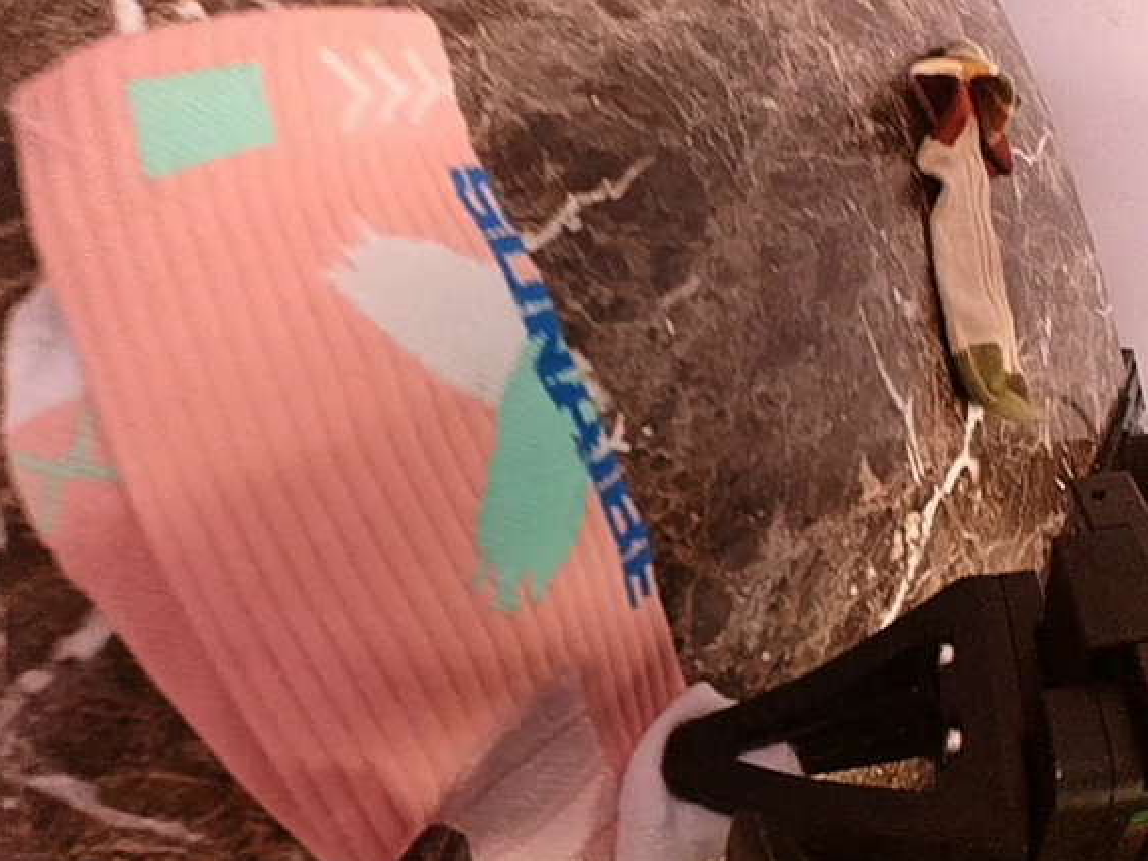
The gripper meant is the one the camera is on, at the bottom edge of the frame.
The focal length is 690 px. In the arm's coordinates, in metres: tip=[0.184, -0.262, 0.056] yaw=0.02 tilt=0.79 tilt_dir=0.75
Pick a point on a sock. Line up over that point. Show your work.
Sock: at (333, 493)
Going straight down, the gripper lands at: (465, 771)
Gap right in the image ≈ -0.024 m
Gap up in the image ≈ 0.052 m
Image right, in the arm's axes = (cos(yaw), sin(yaw)) = (cos(0.02), sin(0.02)) = (1.000, 0.020)
Image up, in the arm's axes = (-sin(yaw), cos(yaw)) = (-0.020, 1.000)
Move = gap right × image right + gap up × image up = -0.024 × (1.000, 0.020) + 0.052 × (-0.020, 1.000) = (-0.025, 0.052) m
Goal = tip + move = (0.184, -0.262) + (-0.025, 0.052) = (0.159, -0.210) m
Length of the move = √((-0.025)² + 0.052²) = 0.058 m
Lined up already (within 0.02 m)? 0.058 ≥ 0.02, so no
